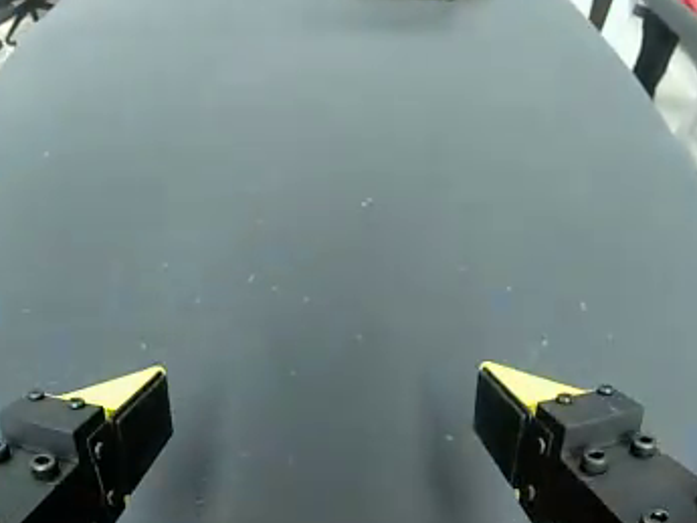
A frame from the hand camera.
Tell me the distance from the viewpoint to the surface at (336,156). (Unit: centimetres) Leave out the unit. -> 25.4
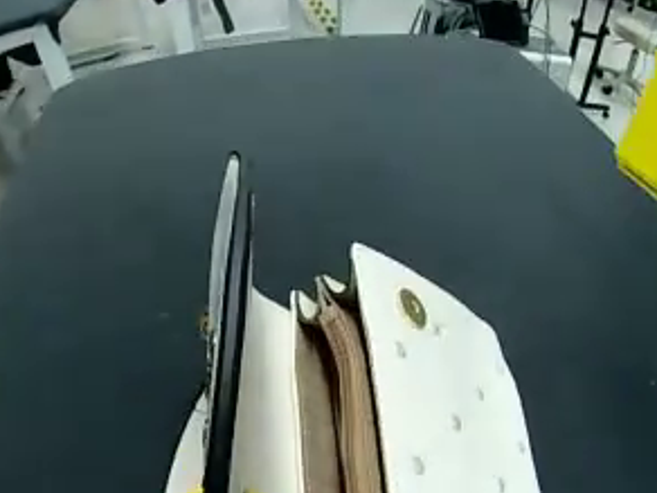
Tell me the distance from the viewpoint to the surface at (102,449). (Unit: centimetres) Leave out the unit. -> 25.6
